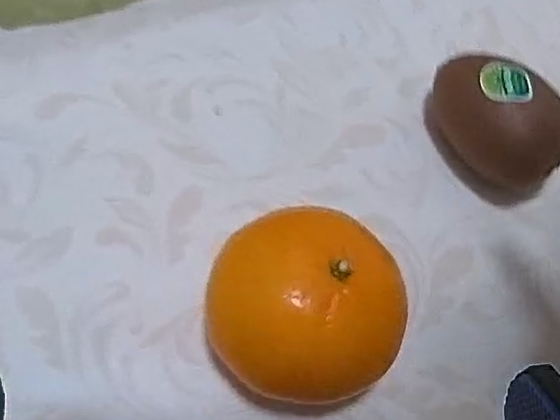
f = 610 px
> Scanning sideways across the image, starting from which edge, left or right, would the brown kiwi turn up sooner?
Right.
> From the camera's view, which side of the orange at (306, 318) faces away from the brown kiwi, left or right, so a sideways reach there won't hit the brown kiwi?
Left.
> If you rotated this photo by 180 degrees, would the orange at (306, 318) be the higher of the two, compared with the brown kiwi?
Yes.
